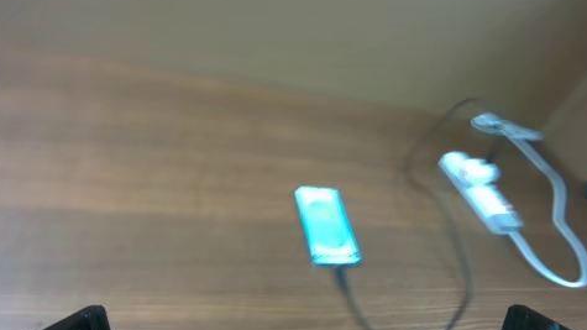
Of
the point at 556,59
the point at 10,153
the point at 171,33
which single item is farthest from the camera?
the point at 556,59

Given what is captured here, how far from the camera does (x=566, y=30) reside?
3.015 ft

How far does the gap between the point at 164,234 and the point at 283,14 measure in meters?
0.483

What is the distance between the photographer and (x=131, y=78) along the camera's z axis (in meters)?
0.744

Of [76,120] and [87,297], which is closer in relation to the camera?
[87,297]

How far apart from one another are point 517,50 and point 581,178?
0.367 metres

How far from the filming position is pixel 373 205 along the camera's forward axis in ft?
2.164

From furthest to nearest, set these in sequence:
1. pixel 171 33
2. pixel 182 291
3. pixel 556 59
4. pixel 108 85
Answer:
pixel 556 59
pixel 171 33
pixel 108 85
pixel 182 291

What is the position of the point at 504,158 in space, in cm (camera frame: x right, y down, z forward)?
(50.4, -1.5, 93.4)

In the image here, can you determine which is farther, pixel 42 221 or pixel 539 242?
pixel 539 242

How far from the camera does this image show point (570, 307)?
603 millimetres

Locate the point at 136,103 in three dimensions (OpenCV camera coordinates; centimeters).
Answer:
(-26.4, -10.4, 69.1)

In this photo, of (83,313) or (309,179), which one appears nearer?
(83,313)

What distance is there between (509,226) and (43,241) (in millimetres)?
705

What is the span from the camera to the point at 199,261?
48.4 cm

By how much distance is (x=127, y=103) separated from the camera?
683mm

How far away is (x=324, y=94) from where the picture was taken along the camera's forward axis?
0.910m

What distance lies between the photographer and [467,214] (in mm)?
718

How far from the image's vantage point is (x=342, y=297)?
50.1cm

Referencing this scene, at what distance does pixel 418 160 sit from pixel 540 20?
441 mm

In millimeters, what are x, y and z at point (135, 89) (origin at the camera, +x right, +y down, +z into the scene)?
(-278, -132, 721)

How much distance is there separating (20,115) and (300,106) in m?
0.481

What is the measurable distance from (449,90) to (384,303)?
0.642m
